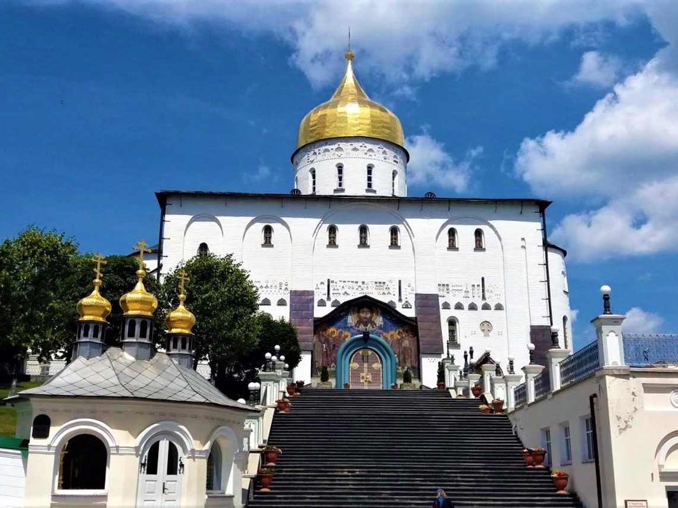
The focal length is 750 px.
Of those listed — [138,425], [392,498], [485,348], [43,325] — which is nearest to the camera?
[138,425]

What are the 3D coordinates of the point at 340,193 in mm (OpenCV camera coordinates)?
(114, -3775, 46567)

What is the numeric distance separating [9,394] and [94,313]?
15.1 meters

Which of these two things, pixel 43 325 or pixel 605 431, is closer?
pixel 605 431

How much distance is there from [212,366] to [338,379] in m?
7.40

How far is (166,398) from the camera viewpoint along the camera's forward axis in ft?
49.8

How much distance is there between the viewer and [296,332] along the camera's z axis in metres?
38.7

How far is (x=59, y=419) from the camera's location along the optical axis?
14877 millimetres

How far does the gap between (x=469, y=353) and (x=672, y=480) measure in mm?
25496

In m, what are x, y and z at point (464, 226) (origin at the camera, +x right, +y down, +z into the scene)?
(7.34, -1.63, 44.07)

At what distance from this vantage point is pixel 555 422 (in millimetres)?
19065

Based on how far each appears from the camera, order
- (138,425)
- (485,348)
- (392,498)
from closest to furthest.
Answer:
(138,425) < (392,498) < (485,348)

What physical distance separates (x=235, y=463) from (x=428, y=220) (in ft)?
95.1

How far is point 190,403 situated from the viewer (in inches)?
605

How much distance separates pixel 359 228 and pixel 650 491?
29.6 meters

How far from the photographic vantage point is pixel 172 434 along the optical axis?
50.0ft

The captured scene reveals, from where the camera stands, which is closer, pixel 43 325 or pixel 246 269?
pixel 43 325

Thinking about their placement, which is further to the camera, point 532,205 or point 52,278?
point 532,205

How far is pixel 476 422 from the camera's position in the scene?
2324cm

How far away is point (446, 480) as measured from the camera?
1860 centimetres

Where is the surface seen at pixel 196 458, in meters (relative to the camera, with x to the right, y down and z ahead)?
(-2.89, 4.16, 15.34)

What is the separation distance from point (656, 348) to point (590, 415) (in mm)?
2022

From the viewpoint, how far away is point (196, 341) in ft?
108
